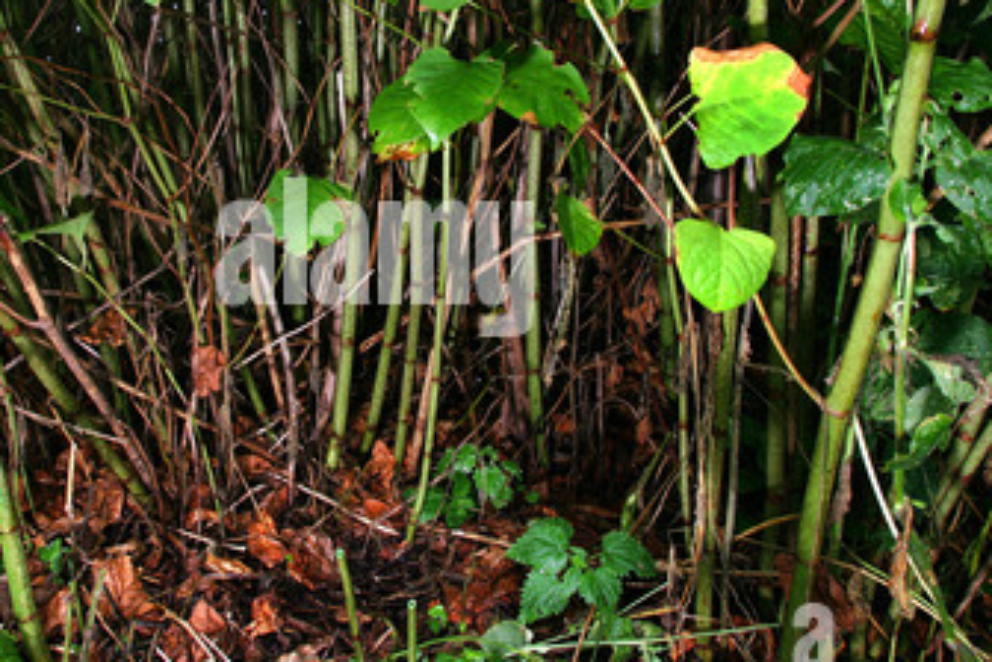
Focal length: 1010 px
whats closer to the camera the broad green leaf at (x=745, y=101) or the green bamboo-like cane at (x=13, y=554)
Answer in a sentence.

It looks like the broad green leaf is nearer.

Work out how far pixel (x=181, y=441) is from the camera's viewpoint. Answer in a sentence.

Its depth is about 144 cm.

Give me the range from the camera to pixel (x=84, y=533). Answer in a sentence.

The camera is 140 cm from pixel (x=84, y=533).

